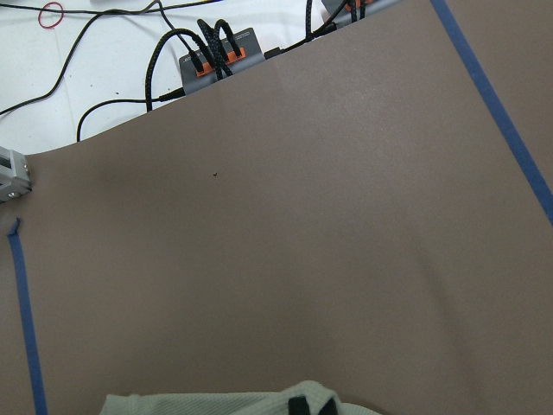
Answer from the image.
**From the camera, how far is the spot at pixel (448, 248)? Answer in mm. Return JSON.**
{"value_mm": 278}

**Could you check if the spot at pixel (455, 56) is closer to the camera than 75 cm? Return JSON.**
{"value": true}

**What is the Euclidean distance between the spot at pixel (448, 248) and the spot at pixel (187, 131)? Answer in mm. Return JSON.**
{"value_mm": 225}

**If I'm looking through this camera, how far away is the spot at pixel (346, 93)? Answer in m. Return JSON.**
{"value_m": 0.321}

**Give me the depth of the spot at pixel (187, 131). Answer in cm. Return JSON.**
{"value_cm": 34.1}

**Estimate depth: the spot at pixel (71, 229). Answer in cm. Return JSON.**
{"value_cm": 33.9}

